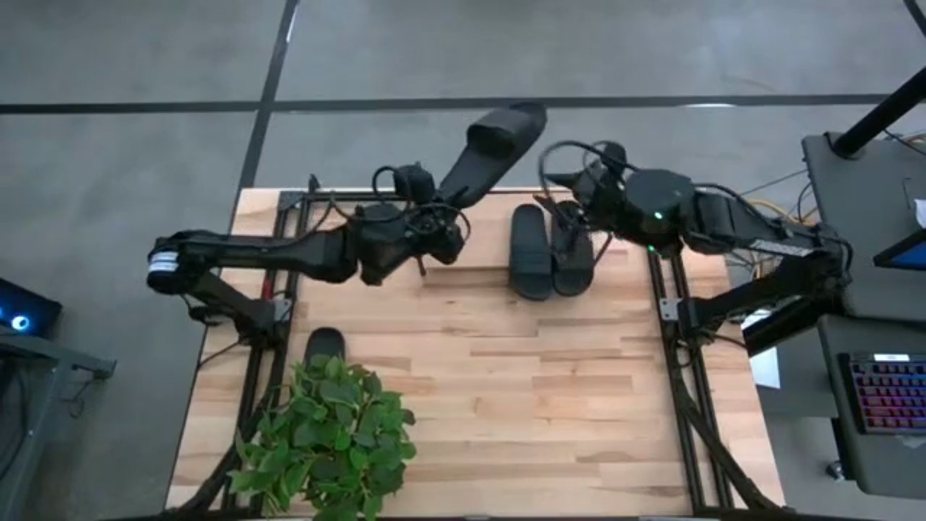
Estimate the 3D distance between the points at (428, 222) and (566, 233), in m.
0.19
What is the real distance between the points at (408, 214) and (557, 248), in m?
0.23
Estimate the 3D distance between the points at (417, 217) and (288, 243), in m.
0.19
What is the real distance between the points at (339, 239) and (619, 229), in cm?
39.8
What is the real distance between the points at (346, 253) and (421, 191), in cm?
13.8
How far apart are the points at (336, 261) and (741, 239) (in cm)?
53.8
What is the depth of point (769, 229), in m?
0.60
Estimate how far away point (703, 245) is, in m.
0.57
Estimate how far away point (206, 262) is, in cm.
64.2
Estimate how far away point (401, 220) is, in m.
0.69
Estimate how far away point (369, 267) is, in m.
0.68
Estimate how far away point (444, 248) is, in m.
0.68
